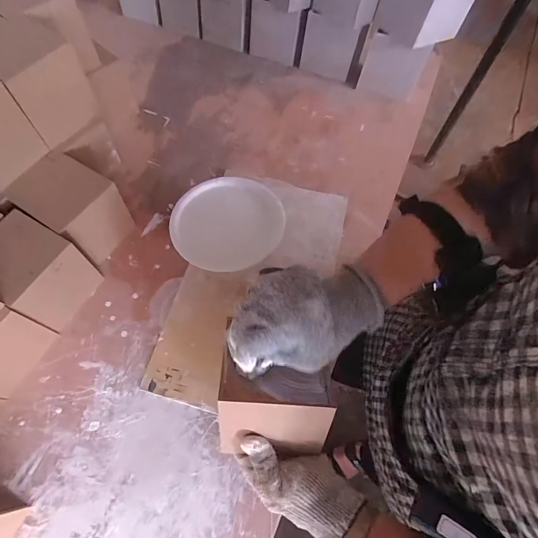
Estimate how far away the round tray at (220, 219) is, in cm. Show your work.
Opposite edges: (169, 222), (286, 222)
Physical span ≈ 18.3 cm
Span in the image = 286 − 169 = 117 px
Focal length ≈ 330 px
Depth = focal length × physical span ÷ span in the image = 330 × 18.3 ÷ 117 = 51.6 cm
